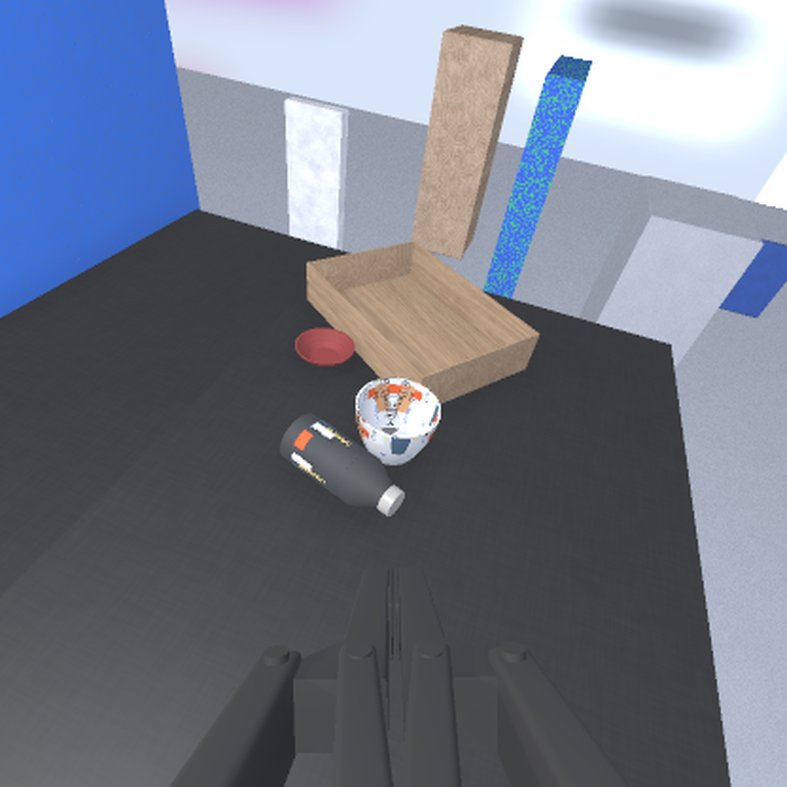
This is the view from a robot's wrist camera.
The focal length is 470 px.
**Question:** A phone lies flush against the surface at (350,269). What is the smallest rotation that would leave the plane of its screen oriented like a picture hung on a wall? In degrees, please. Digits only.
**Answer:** 0

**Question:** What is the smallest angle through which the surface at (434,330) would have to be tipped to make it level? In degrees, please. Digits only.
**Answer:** 0

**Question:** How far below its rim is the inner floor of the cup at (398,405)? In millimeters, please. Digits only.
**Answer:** 66

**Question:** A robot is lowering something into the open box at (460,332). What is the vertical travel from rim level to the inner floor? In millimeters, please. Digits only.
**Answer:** 62

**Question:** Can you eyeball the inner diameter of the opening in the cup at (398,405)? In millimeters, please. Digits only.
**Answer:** 93

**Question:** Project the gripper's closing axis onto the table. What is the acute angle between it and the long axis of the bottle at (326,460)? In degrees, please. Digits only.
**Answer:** 38

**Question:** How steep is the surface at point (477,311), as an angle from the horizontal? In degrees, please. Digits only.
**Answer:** 90

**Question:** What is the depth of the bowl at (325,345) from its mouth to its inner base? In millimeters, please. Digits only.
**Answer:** 20

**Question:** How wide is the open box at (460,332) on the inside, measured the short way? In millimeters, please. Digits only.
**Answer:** 208

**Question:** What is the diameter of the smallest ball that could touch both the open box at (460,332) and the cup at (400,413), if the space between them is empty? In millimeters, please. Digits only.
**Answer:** 18

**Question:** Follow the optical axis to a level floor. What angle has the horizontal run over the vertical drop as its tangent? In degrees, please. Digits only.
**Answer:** 48

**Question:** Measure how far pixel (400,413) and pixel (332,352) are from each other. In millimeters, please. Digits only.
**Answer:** 165

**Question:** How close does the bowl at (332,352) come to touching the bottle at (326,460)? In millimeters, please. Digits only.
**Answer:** 115

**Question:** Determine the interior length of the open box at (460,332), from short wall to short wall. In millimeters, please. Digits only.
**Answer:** 299

